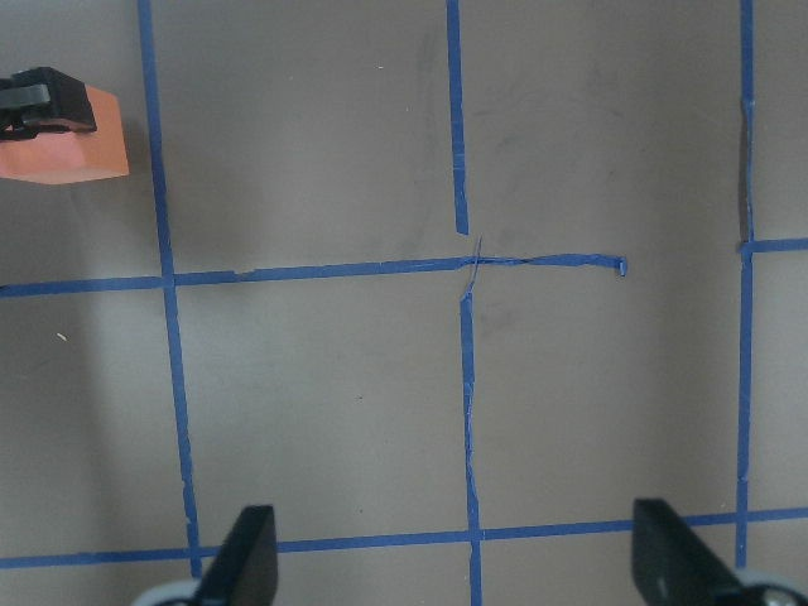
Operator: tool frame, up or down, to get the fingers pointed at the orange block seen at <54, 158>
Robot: Move up.
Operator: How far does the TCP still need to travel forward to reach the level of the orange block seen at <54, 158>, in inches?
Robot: It's 10.2 inches.
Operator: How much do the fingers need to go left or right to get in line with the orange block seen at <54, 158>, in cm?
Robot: 26.0 centimetres to the left, more or less.
